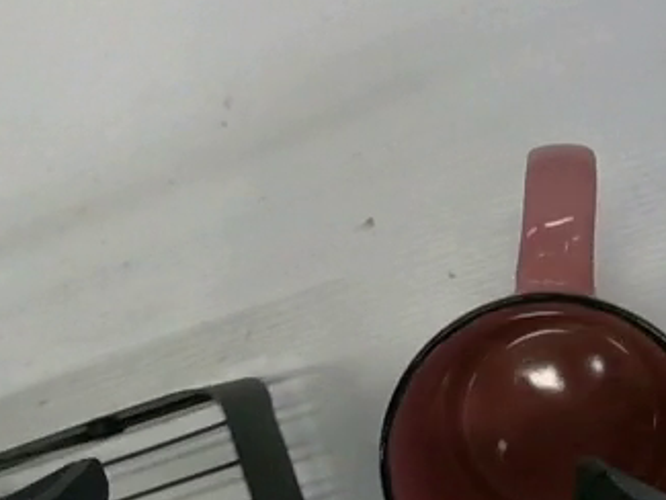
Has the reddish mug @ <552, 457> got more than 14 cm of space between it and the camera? yep
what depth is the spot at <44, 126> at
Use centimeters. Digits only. 38.0
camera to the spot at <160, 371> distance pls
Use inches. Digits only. 13.9
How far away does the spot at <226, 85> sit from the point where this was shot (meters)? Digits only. 0.354
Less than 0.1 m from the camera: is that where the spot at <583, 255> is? nope
